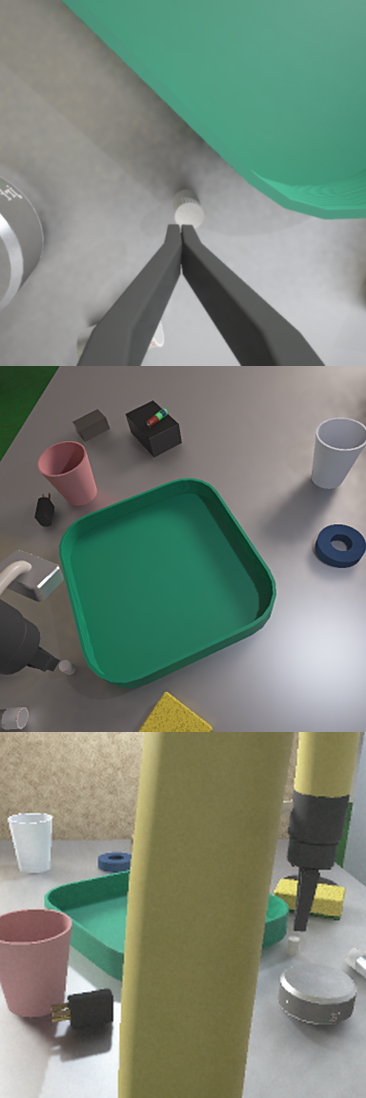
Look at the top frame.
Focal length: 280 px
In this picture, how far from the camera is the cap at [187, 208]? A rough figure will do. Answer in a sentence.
The estimated depth of the cap at [187, 208] from the camera is 0.15 metres.

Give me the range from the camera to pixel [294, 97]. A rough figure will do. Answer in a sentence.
The distance between the lens and pixel [294, 97] is 0.15 metres.

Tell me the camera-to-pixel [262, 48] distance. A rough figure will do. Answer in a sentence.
Along the camera's viewing axis, pixel [262, 48] is 0.15 metres out.

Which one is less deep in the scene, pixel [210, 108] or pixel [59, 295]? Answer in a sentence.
From the camera's viewpoint, the closer of pixel [210, 108] and pixel [59, 295] is pixel [210, 108].

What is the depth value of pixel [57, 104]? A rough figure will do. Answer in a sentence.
From the viewpoint of this photo, pixel [57, 104] is 0.15 metres away.

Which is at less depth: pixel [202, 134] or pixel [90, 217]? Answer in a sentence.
Of pixel [202, 134] and pixel [90, 217], nearest the camera position is pixel [202, 134].

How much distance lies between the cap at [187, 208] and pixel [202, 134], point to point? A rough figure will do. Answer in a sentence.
The cap at [187, 208] and pixel [202, 134] are 0.04 metres apart.

